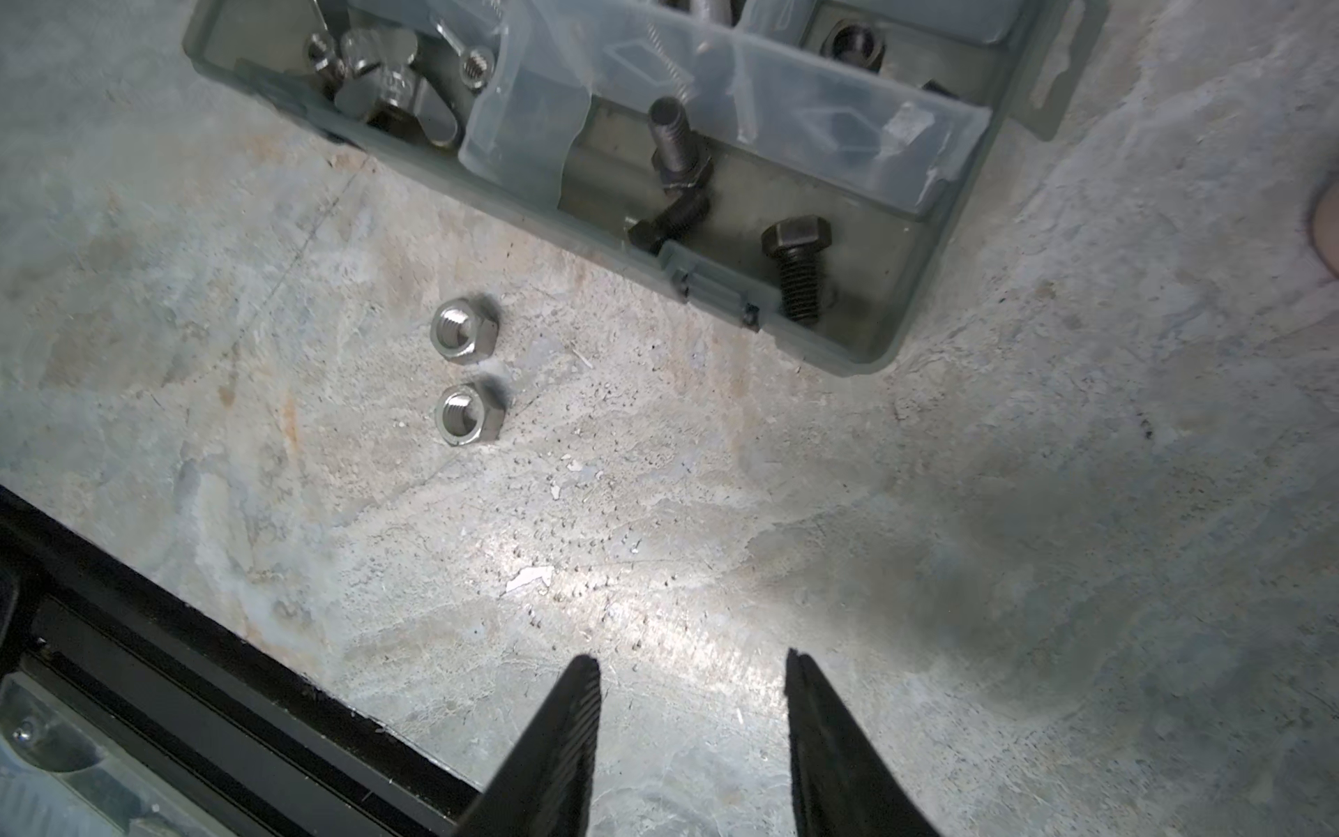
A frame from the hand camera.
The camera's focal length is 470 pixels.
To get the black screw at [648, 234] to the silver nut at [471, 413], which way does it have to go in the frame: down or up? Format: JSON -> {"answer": "down"}
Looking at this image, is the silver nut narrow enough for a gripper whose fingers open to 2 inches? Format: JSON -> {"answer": true}
